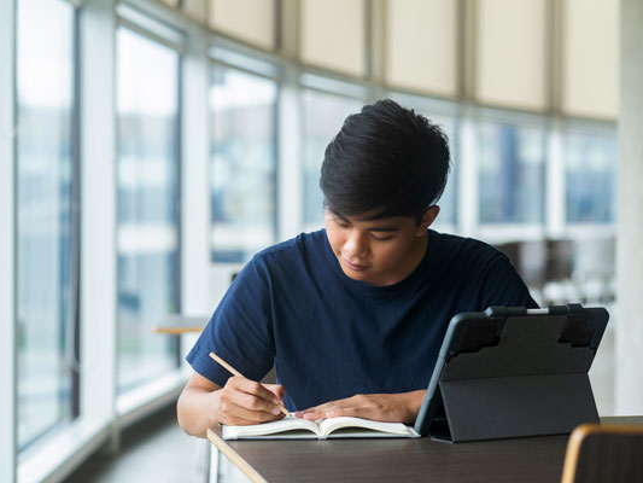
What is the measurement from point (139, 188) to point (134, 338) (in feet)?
2.72

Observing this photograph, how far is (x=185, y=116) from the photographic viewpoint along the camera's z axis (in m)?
5.33

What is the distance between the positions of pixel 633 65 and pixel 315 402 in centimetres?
274

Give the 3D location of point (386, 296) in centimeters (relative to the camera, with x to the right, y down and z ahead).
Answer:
(12, 10, 164)

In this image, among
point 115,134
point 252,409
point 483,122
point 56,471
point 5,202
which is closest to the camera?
point 252,409

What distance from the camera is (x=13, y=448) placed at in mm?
2890

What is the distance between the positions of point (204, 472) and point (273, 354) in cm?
206

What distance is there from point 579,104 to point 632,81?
21.1 ft

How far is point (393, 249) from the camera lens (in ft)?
5.02

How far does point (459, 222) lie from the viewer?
29.6 ft

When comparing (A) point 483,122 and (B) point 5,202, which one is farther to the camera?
(A) point 483,122

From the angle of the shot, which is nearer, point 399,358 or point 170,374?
point 399,358

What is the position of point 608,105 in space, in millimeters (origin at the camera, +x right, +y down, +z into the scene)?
(3340, -1579, 10116)

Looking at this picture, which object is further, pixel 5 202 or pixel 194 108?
pixel 194 108

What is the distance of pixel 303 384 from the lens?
1.66m

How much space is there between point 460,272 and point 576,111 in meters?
8.80

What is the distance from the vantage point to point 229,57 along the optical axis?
18.5ft

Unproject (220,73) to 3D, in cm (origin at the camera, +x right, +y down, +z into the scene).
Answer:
(-66, -110, 567)

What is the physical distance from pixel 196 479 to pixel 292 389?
6.79 ft

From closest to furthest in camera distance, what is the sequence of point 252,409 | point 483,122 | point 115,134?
point 252,409, point 115,134, point 483,122

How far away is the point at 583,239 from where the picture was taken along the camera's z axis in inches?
326

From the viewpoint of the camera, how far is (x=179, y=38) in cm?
512

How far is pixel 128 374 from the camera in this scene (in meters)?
4.78
